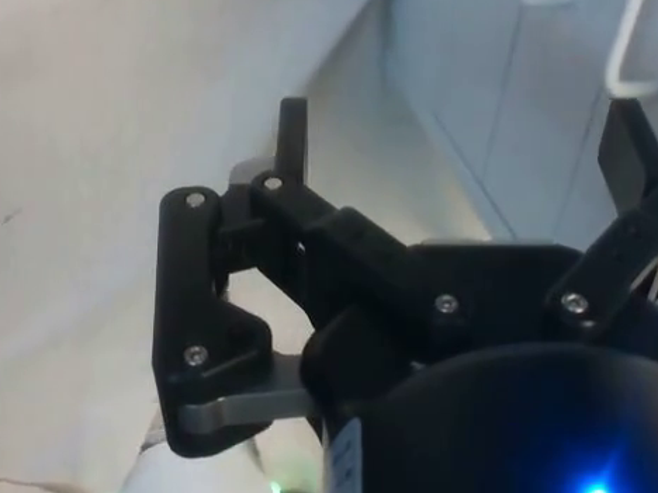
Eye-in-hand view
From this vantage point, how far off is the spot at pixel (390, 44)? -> Its depth is about 0.581 m.
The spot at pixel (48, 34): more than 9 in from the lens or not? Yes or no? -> Yes
